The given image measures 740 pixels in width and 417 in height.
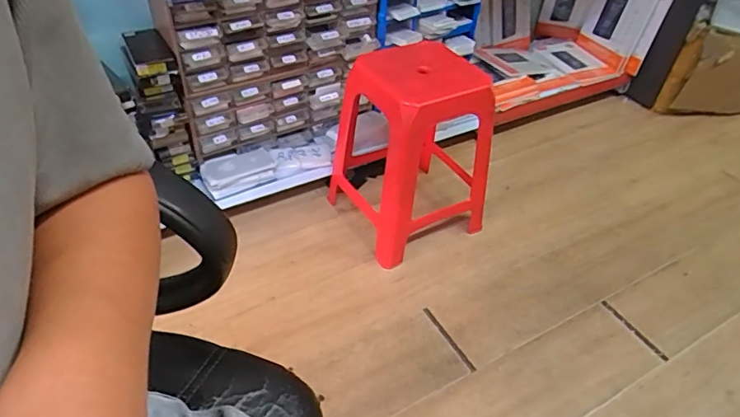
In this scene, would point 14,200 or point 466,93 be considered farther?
point 466,93

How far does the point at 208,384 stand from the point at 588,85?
1675 mm

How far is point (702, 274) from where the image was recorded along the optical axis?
4.417 ft

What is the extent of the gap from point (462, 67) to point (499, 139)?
0.582m

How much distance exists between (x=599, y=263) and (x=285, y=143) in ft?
2.931

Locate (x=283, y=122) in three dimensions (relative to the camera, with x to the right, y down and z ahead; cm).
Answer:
(-23.1, -23.1, 139.7)

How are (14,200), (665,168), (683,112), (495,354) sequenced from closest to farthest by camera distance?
(14,200) < (495,354) < (665,168) < (683,112)

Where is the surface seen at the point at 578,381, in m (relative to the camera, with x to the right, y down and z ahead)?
(0.444, 0.367, 1.109)

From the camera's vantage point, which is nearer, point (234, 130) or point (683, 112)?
point (234, 130)

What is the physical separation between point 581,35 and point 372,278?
1217mm

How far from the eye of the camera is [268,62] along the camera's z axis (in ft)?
4.207

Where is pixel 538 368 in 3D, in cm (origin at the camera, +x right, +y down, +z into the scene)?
(36.3, 34.5, 112.4)

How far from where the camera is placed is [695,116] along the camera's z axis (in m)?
1.817

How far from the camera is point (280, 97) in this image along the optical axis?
53.35 inches

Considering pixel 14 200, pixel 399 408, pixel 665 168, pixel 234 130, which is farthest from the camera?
pixel 665 168

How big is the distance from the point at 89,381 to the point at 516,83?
1.652m

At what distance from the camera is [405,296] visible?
125.4 cm

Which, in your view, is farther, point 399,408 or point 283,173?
point 283,173

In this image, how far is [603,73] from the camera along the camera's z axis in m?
1.830

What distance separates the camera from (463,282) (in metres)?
1.287

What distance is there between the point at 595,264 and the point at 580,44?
88.9 centimetres

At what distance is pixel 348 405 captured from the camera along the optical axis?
1048 millimetres

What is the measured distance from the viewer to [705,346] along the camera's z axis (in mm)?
1190
